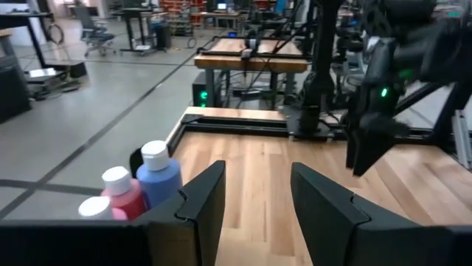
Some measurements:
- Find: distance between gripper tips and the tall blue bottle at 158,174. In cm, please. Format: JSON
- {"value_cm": 18.8}
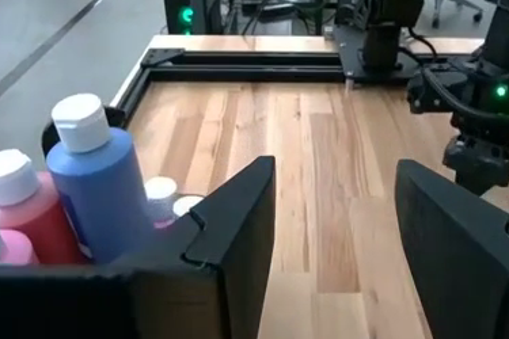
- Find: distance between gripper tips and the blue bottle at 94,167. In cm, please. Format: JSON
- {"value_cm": 19.0}
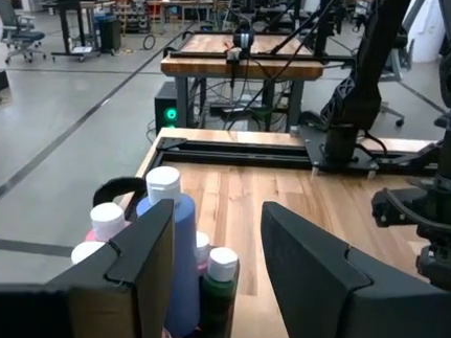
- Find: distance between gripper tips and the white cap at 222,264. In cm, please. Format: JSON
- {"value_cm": 22.6}
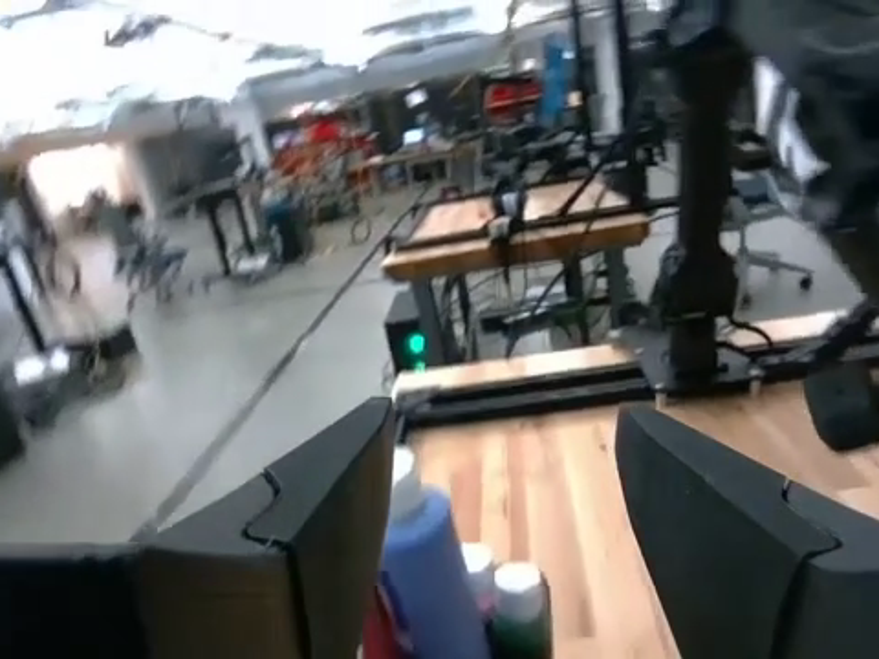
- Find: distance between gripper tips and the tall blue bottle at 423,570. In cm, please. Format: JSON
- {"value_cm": 21.5}
